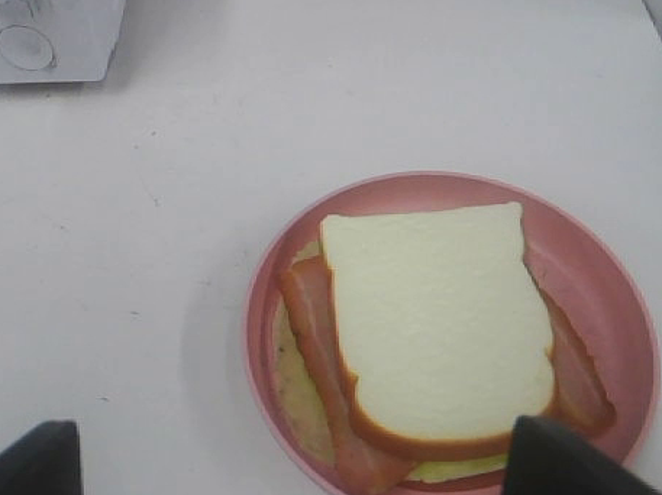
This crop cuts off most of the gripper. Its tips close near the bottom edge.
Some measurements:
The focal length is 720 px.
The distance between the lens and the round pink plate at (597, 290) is 39.5 centimetres.
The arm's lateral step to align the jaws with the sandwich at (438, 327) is 7.4 centimetres to the right.
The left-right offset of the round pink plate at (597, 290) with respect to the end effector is 17.1 centimetres to the right.
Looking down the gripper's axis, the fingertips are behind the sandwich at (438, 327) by 21.2 centimetres.
